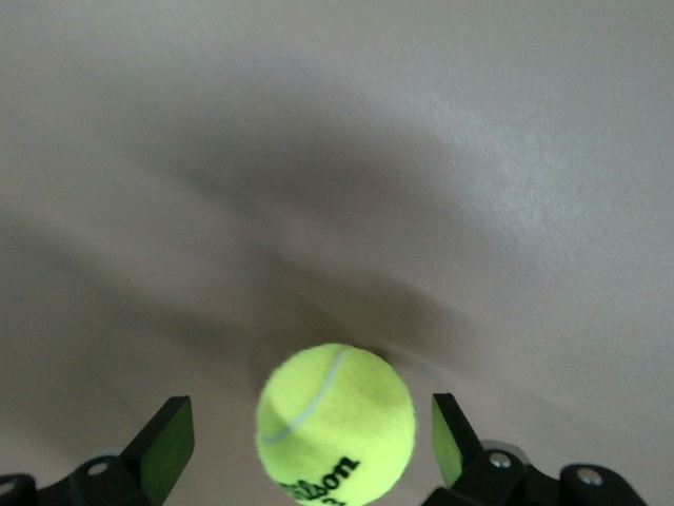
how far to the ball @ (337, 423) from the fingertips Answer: From the fingertips, the distance to the ball @ (337, 423) comes to 0.014m.
